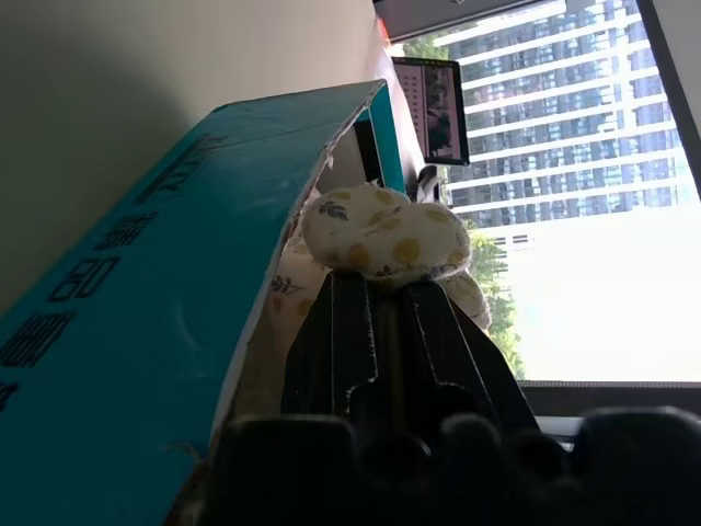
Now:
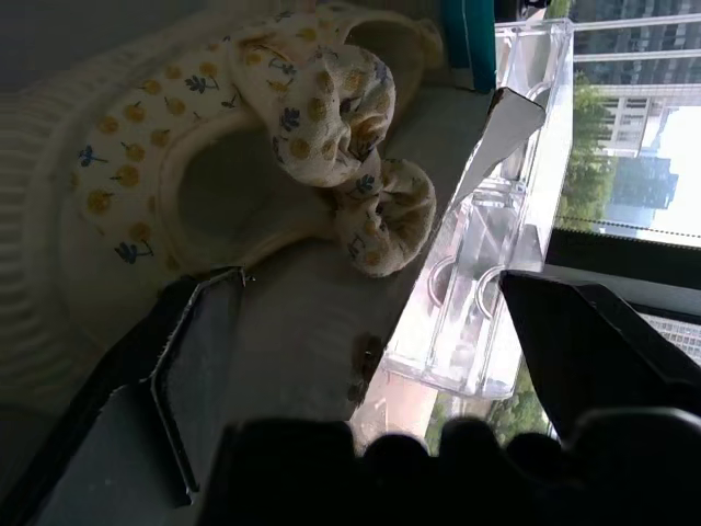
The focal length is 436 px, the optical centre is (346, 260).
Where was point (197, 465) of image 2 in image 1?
on the gripper
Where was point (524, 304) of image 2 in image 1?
on the gripper
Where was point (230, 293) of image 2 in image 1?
on the gripper
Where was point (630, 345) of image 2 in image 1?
on the gripper
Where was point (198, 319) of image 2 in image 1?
on the gripper
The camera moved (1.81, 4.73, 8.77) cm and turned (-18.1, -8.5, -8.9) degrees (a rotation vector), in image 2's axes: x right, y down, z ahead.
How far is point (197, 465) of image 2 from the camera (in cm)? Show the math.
Match in image 1: it moves with the camera, so can't triangulate
Depth ≈ 7.0 cm
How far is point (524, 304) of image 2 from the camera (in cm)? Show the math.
Match in image 1: it moves with the camera, so can't triangulate
Depth ≈ 9.7 cm
